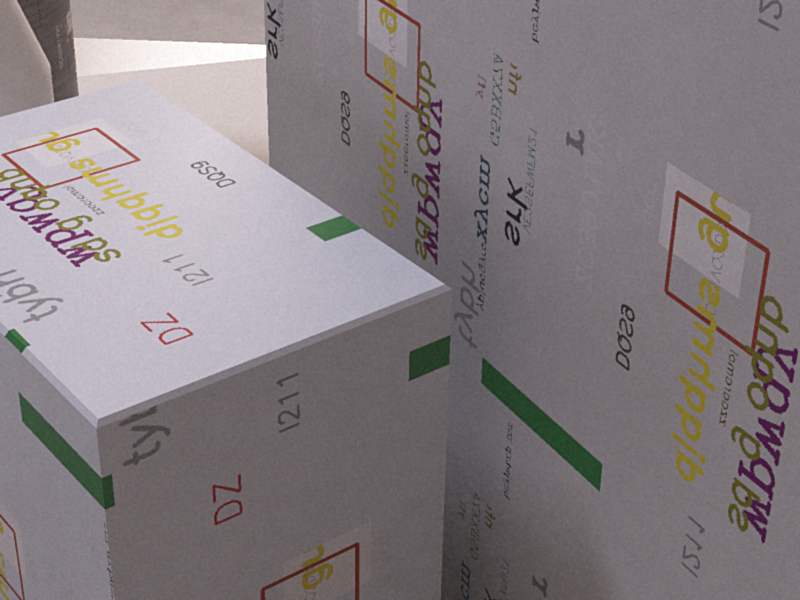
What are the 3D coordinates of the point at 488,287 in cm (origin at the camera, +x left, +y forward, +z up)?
(-1.5, 26.3, 0.2)

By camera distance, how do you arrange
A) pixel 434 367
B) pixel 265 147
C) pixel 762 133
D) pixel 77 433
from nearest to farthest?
pixel 762 133, pixel 77 433, pixel 434 367, pixel 265 147

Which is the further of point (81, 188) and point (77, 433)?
point (81, 188)

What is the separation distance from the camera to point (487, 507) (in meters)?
0.284

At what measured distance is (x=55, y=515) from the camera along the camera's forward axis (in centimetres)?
23.8

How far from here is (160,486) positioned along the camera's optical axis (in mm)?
224

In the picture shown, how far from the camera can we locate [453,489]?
29.4 cm

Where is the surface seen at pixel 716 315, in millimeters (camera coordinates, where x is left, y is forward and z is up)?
(-42, 212, -2)

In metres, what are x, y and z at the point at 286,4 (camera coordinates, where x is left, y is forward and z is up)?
(0.022, 0.303, 0.056)

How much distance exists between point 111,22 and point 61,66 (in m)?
2.185

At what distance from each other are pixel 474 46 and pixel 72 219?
0.071 meters

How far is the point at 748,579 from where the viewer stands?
22.1 cm

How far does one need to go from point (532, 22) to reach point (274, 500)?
8.1cm

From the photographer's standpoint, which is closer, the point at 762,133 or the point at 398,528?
the point at 762,133

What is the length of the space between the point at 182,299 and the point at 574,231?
5.9 cm

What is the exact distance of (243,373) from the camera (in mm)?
224

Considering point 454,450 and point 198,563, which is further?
point 454,450

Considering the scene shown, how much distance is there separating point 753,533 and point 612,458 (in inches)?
1.25

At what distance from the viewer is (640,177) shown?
219mm

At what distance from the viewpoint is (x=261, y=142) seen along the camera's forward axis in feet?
2.125

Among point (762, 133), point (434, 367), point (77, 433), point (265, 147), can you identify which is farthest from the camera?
point (265, 147)

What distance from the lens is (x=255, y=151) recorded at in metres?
0.641
